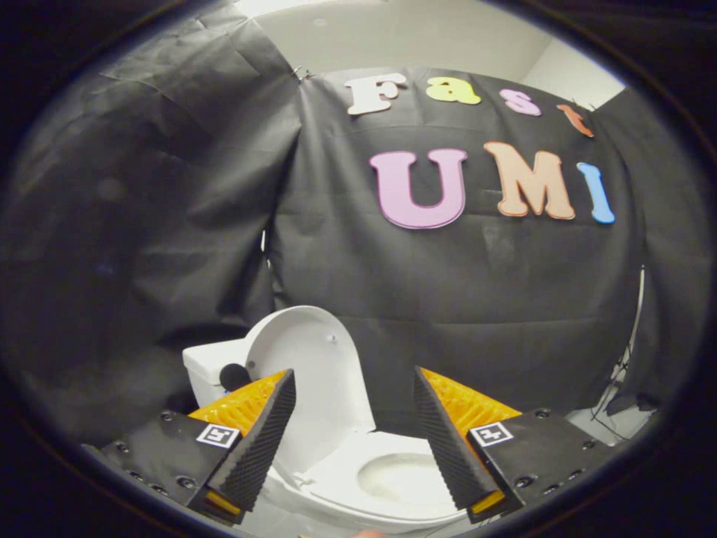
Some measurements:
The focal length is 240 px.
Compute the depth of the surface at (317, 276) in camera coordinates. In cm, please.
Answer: 78.3 centimeters
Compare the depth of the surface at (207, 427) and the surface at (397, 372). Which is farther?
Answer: The surface at (397, 372)
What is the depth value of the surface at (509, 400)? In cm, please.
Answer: 58.3 centimeters
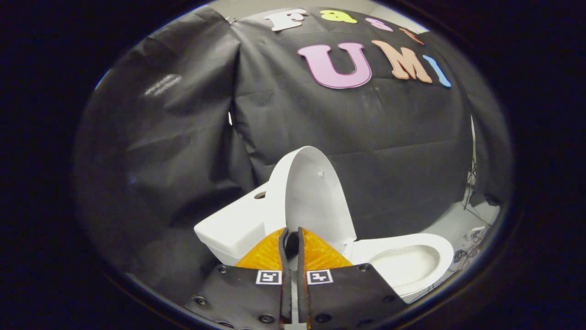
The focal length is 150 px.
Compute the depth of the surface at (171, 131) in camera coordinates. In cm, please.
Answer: 27.1 centimeters
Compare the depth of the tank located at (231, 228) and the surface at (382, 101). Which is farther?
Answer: The surface at (382, 101)
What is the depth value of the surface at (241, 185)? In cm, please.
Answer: 48.9 centimeters
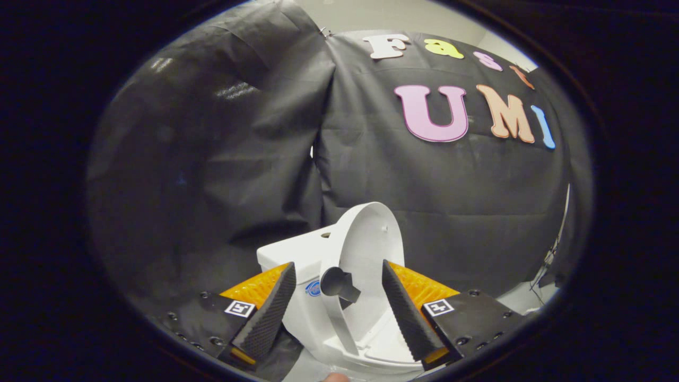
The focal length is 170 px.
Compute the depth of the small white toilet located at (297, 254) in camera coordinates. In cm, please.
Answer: 26.6 centimeters
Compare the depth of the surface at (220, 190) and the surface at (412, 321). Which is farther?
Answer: The surface at (220, 190)
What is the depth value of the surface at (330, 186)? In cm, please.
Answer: 71.5 centimeters
